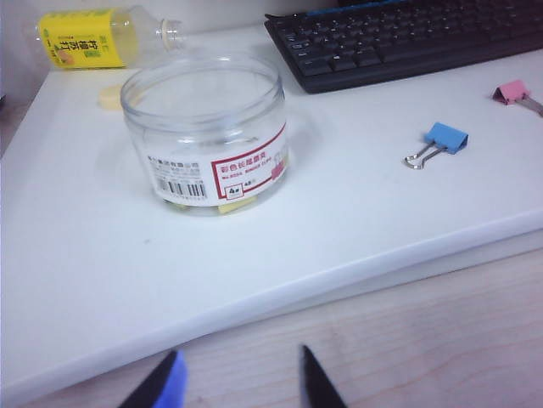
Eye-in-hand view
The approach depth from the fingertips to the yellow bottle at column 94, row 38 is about 382mm.
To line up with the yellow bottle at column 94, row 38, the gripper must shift left.
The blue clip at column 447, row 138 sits 237mm from the gripper's fingertips.
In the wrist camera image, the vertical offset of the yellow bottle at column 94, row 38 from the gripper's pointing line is 34mm up.
